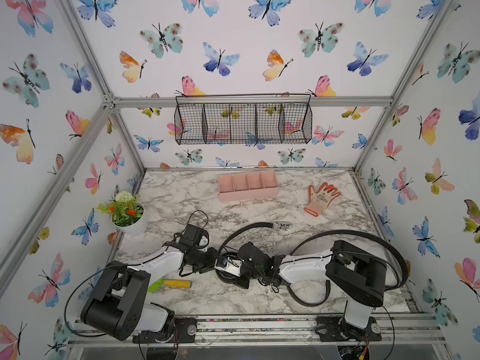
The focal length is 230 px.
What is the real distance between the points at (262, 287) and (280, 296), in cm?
6.9
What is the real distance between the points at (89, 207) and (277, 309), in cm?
80.9
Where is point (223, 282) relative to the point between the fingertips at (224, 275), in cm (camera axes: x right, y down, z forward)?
-0.2, 2.7, 0.0
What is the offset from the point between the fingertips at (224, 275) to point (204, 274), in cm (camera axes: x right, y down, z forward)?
-7.8, 0.6, 1.9
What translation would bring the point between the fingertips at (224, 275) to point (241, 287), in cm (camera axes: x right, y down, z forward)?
6.1, 1.2, -7.8
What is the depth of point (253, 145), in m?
1.183
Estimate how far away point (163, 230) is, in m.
1.003
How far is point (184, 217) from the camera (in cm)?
103.9
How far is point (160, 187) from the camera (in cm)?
116.1
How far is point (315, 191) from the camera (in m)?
1.118
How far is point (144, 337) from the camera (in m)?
0.740
